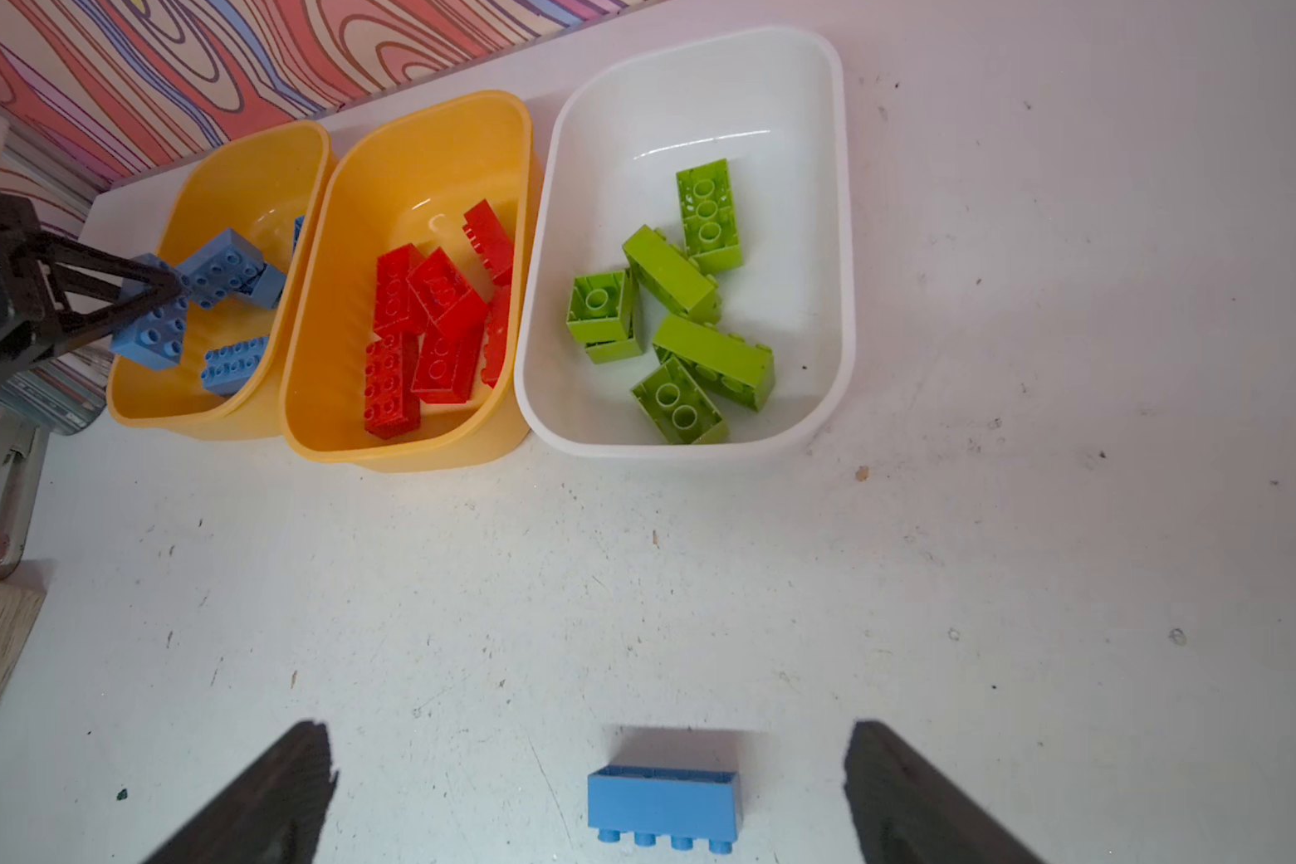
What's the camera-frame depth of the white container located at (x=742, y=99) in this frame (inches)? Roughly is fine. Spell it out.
Fourteen inches.
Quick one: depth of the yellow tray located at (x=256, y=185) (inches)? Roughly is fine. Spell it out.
Twenty inches.
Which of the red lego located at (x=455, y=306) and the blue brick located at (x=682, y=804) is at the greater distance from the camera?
The red lego.
